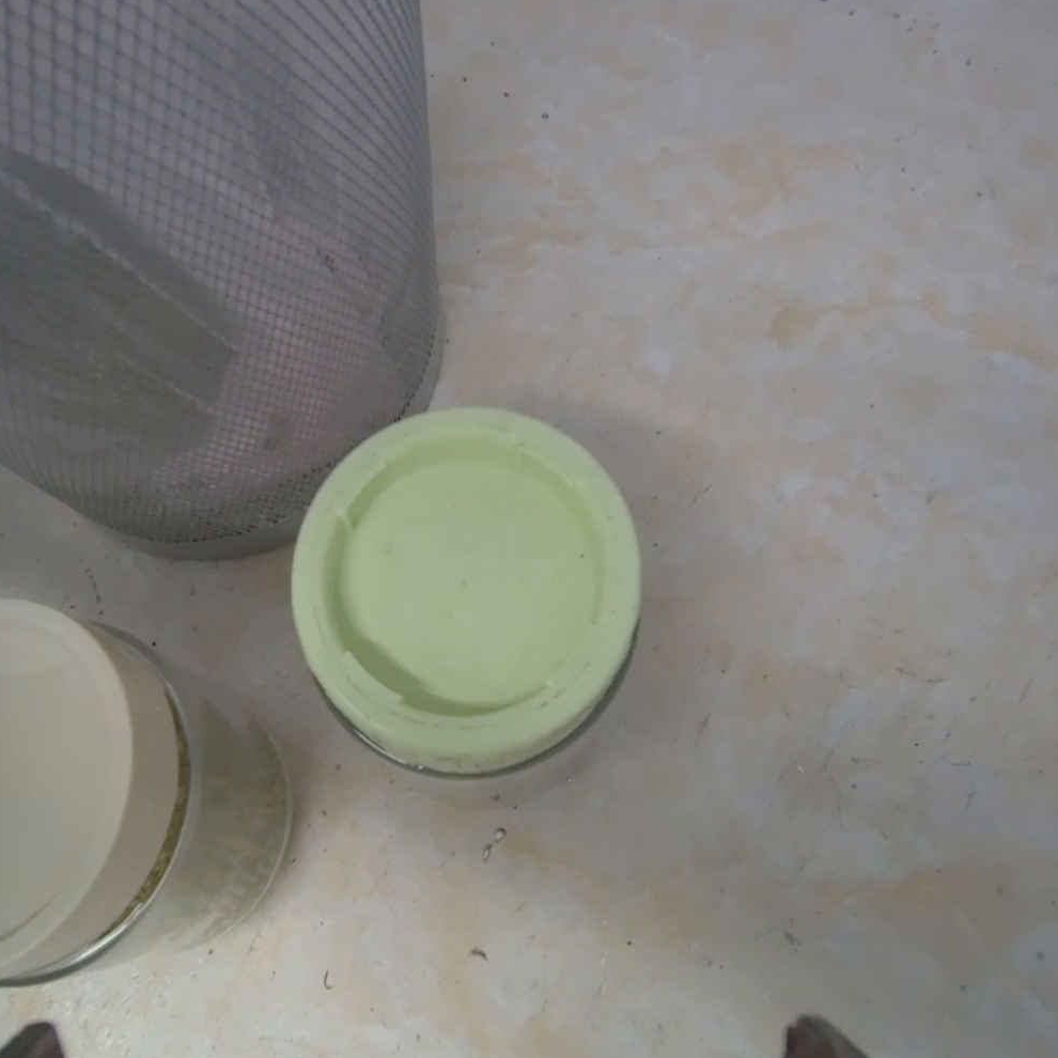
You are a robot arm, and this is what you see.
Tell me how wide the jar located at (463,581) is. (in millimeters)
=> 76 mm.
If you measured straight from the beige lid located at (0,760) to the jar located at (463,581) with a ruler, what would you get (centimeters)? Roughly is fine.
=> 11 cm.
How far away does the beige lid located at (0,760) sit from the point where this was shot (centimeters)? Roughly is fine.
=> 15 cm.
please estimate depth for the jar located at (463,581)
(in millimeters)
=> 159 mm.
